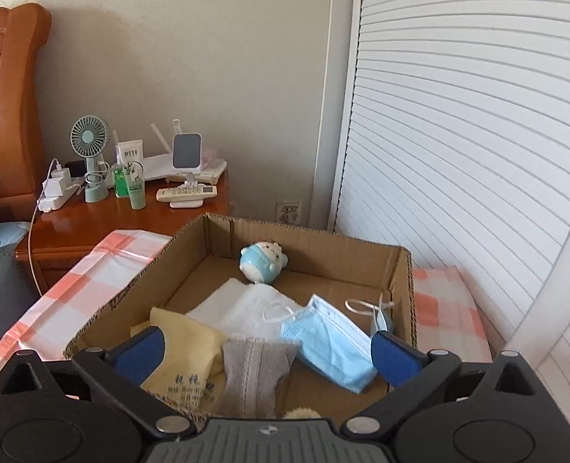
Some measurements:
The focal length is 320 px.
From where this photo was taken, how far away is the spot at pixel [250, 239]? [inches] That's 16 inches.
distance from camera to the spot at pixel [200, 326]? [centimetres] Roughly 27 centimetres.
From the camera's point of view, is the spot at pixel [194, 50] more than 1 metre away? No
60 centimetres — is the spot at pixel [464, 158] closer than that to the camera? Yes
